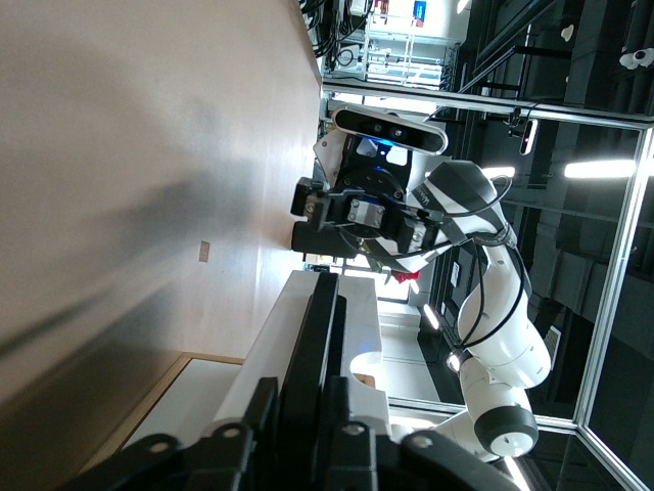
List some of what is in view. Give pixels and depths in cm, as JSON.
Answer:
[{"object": "bar", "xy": [318, 338], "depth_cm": 19.2}]

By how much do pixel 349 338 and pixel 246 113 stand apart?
0.43 meters

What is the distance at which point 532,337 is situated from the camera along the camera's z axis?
2.332ft

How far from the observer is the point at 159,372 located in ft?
1.22

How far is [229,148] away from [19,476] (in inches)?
15.13

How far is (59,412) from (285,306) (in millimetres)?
150

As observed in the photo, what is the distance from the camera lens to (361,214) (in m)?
0.42

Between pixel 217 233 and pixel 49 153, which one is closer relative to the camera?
pixel 49 153

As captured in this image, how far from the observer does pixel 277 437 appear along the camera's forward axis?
14.1 cm

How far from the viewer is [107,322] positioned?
0.905 feet

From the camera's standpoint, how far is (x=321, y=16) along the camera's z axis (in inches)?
42.68

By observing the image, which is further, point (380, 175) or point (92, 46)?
point (380, 175)

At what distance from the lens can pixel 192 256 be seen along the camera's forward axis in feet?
1.38

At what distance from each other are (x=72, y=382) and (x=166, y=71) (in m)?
0.24

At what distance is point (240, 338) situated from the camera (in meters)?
0.69

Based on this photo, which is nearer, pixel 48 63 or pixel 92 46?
pixel 48 63

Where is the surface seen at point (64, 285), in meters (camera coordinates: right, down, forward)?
(-0.154, 0.021, 0.227)

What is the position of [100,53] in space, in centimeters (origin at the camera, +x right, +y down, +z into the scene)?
(-13.7, -11.7, 23.4)
